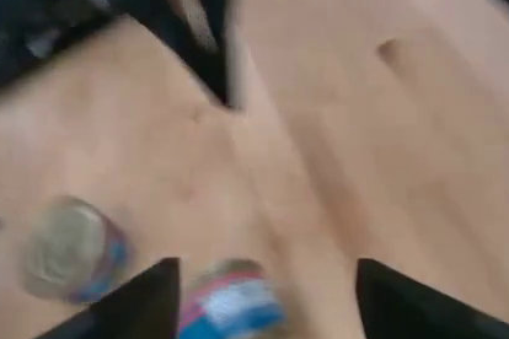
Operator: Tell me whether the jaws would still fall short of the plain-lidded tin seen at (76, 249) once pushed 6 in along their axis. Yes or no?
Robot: Yes.
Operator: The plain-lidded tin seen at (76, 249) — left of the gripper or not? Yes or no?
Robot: Yes.
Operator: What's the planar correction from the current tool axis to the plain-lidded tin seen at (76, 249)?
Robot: 5.2 in left / 3.1 in down.
